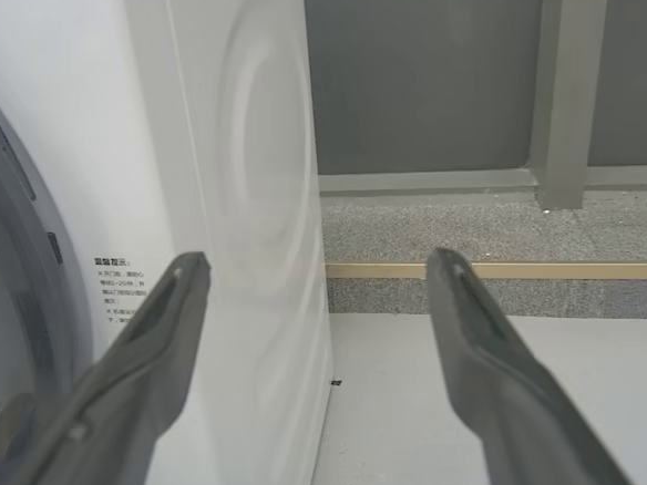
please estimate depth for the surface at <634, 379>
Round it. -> 90 centimeters.
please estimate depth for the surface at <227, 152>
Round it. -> 40 centimeters.
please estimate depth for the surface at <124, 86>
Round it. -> 28 centimeters.
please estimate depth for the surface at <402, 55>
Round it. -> 111 centimeters.
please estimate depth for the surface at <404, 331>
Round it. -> 103 centimeters.
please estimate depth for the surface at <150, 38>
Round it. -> 28 centimeters.
